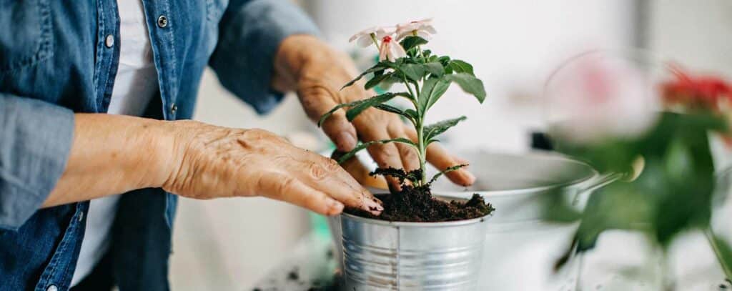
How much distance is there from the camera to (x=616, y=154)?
510 millimetres

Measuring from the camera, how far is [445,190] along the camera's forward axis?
0.93 m

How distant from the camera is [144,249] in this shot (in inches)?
44.2

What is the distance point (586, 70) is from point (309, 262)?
29.0 inches

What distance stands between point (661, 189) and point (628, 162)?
34 millimetres

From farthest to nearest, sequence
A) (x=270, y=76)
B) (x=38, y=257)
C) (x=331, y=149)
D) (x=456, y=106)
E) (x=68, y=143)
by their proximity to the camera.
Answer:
(x=456, y=106) > (x=270, y=76) > (x=331, y=149) > (x=38, y=257) > (x=68, y=143)

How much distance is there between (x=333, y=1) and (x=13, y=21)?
1.82 meters

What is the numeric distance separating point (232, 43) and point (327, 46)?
24 cm

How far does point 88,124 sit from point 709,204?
0.61m

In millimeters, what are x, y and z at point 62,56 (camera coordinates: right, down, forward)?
(-368, -108, 762)

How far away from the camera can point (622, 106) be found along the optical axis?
114 centimetres

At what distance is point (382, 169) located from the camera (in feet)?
2.52

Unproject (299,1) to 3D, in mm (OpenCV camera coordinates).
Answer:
(-270, -586, 2561)

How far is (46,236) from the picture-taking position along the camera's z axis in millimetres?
861

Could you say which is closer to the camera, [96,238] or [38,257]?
[38,257]

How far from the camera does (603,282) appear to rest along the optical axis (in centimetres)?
99

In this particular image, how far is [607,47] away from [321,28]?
1126 millimetres

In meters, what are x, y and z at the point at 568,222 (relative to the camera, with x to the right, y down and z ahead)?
(0.18, 0.07, 0.56)

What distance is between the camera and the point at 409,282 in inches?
26.3

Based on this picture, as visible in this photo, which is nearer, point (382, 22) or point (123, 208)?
point (123, 208)

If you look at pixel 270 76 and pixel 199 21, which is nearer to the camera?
pixel 199 21

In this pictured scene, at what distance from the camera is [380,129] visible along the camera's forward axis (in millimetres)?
921

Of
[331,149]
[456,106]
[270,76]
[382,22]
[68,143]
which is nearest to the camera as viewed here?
[68,143]
